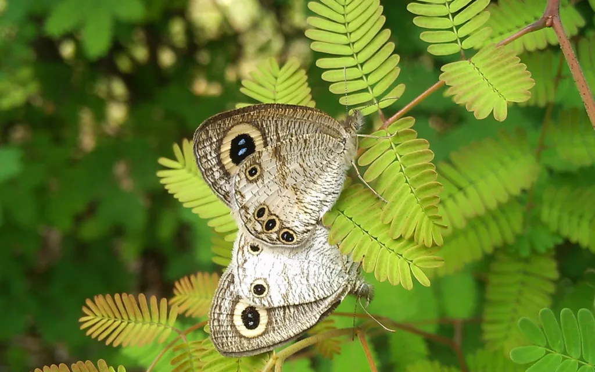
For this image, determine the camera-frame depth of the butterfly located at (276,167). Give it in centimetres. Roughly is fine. roughly 9 cm
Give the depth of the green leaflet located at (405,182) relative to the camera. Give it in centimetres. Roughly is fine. roughly 8 cm
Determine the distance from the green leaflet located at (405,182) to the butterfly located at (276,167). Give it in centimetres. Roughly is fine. roughly 2 cm
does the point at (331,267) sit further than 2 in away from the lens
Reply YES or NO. YES
